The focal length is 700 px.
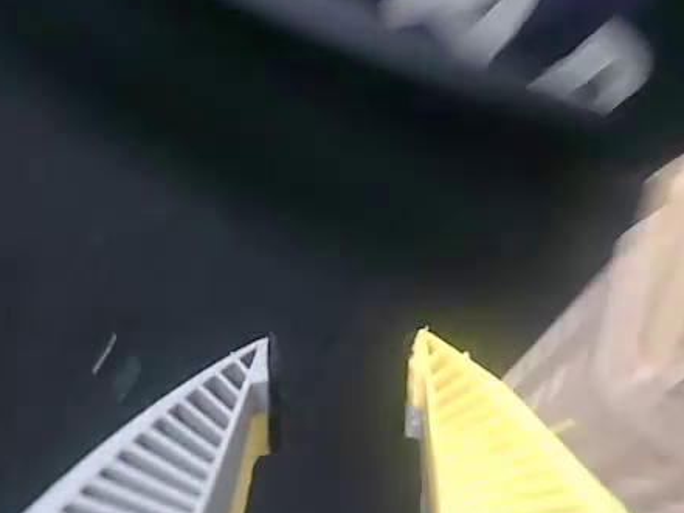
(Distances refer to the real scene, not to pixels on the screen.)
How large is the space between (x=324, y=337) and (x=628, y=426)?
154 millimetres

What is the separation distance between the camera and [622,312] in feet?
0.733

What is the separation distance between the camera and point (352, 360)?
0.330 m

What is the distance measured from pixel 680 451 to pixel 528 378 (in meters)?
0.068

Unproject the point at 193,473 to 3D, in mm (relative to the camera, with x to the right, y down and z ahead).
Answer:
(-19, 28, 94)

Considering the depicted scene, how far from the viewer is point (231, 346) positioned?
0.320 m

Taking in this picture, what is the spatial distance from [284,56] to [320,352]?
0.185m

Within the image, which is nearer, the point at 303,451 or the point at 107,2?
the point at 303,451

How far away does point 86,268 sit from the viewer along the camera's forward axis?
1.052 feet

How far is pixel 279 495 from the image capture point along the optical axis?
294 mm

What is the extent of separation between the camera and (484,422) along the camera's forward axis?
0.106 m

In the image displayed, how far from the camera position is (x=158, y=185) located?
0.351 meters

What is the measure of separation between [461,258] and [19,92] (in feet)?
0.801

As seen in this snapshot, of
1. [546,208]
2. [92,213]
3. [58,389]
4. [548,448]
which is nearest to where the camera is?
[548,448]

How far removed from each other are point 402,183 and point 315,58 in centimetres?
9.6

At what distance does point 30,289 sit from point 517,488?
10.65 inches

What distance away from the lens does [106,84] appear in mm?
375

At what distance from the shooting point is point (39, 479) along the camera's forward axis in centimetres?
27.6

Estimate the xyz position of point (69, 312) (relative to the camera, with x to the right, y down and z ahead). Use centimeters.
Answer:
(-11.8, 2.4, 30.9)

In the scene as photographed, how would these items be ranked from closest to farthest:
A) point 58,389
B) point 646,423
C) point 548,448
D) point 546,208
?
point 548,448, point 646,423, point 58,389, point 546,208

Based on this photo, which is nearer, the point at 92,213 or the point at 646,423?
the point at 646,423

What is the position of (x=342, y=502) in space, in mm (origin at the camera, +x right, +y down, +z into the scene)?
(0, 102, 298)

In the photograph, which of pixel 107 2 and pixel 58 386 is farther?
pixel 107 2
